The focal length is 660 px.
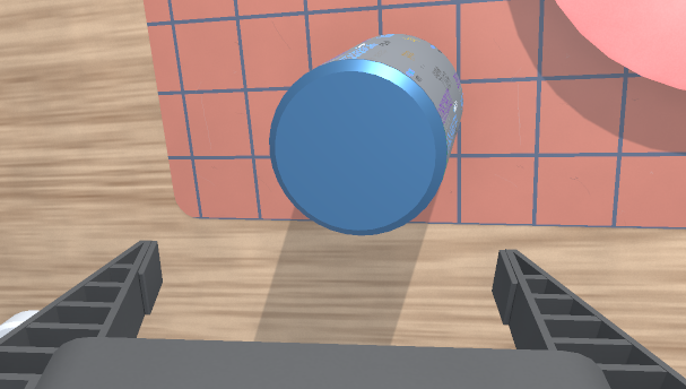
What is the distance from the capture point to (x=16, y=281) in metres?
0.472

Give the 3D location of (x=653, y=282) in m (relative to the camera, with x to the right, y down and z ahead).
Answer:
(0.169, 0.048, 0.366)

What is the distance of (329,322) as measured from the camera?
1.384 feet

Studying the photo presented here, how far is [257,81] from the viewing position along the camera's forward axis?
38.1 centimetres

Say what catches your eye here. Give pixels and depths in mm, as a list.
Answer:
- can [367, 135]: 261 mm

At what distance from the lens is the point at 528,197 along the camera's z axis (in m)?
0.367

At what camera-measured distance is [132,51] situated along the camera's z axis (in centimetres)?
39.3

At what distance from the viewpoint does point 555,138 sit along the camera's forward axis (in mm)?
354

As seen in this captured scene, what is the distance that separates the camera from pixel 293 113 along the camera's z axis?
0.265 meters

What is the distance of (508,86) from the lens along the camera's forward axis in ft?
1.150

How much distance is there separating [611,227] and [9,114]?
379 millimetres

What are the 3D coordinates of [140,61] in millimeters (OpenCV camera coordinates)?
(-122, -80, 394)

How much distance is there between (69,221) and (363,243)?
0.678ft
